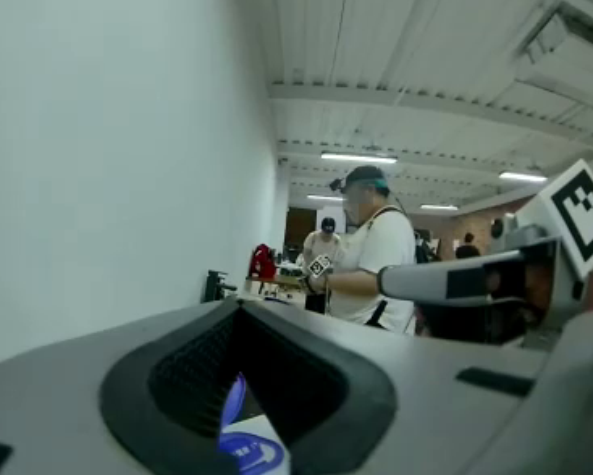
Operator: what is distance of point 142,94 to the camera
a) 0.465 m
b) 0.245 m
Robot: a
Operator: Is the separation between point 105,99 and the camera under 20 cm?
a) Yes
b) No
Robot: b
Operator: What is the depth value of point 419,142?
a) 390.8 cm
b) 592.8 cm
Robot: a
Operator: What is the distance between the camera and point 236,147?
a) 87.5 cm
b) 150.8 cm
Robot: b
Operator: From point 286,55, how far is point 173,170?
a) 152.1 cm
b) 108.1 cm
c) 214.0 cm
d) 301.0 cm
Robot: c
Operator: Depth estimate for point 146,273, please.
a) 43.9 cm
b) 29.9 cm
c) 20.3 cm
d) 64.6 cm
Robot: d
